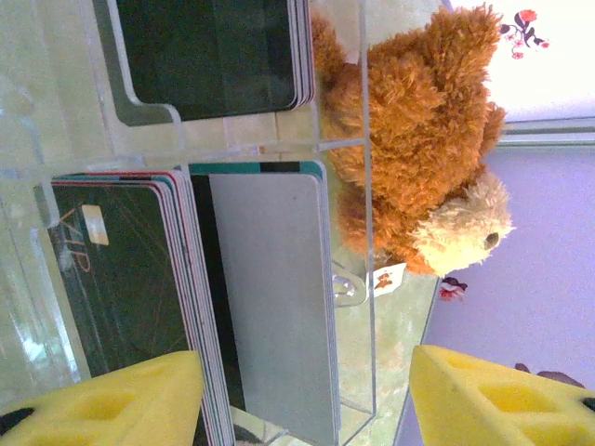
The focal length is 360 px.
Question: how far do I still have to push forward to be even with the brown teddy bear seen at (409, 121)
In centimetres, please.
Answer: 11.7 cm

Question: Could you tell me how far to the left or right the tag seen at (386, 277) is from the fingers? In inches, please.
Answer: 2.5 in to the right

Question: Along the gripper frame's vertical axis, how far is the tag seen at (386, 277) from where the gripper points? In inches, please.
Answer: 3.2 in down

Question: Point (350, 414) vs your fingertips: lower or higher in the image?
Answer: Lower

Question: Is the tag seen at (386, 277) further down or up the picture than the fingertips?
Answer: Up

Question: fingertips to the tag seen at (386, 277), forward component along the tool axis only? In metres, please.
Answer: 0.165 m

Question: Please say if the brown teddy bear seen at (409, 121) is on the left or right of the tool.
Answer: Right

